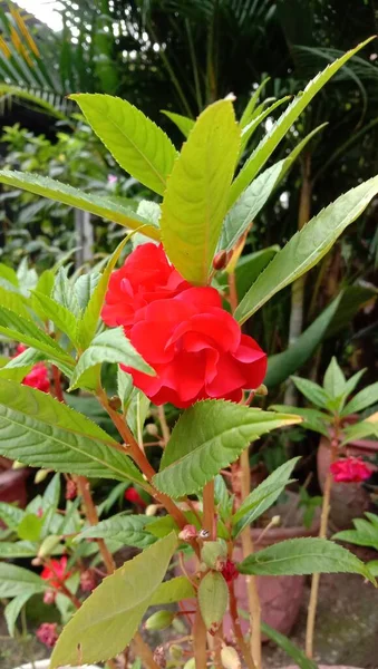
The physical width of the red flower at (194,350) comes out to 2.0 inches.
